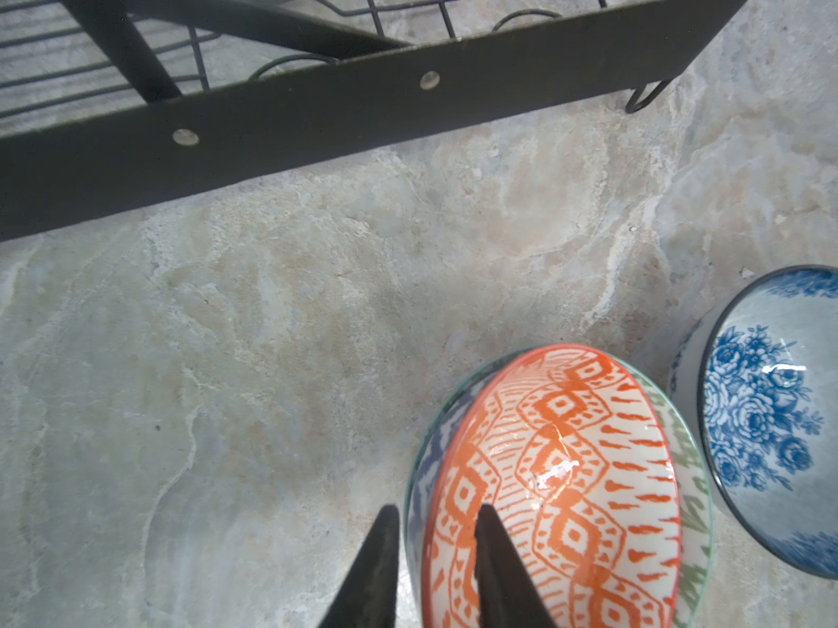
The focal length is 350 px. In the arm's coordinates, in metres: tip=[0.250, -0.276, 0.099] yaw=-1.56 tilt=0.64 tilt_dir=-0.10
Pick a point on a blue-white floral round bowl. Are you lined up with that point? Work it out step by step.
Blue-white floral round bowl: pixel (819, 429)
Where the gripper would land if lowered vertically: (434, 523)
Error right in the picture ~ 0.204 m
Error up in the picture ~ 0.013 m
Picture right, in the arm's axes = (cos(yaw), sin(yaw)) = (cos(-1.56), sin(-1.56)) = (0.011, -1.000)
Picture up, in the arm's axes = (-sin(yaw), cos(yaw)) = (1.000, 0.011)
Move = error right * picture right + error up * picture up = 0.204 * (0.011, -1.000) + 0.013 * (1.000, 0.011) = (0.015, -0.204) m
Target = tip + move = (0.250, -0.276) + (0.015, -0.204) = (0.265, -0.480) m
Distance to move = sqrt(0.015**2 + (-0.204)**2) = 0.205 m
Lined up (within 0.02 m)? 0.205 >= 0.02, so no
